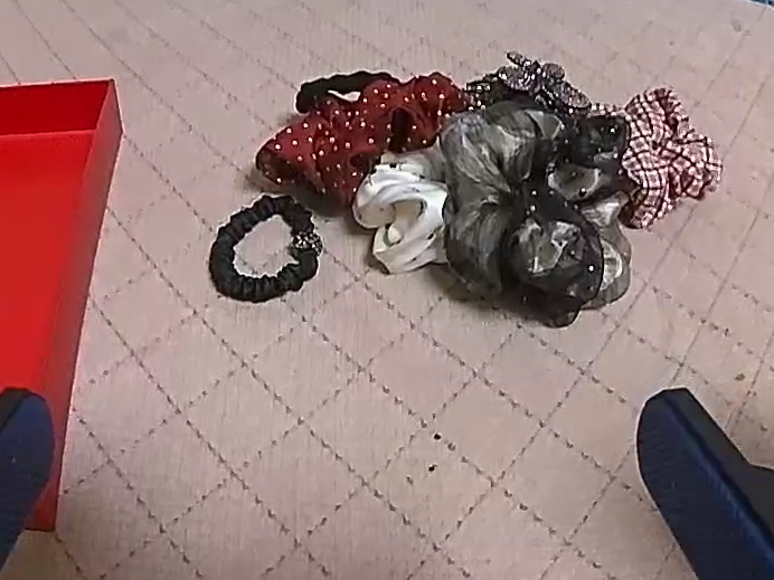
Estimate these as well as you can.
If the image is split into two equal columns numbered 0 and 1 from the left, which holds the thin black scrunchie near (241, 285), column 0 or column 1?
column 0

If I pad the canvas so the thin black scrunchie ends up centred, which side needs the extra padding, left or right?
left

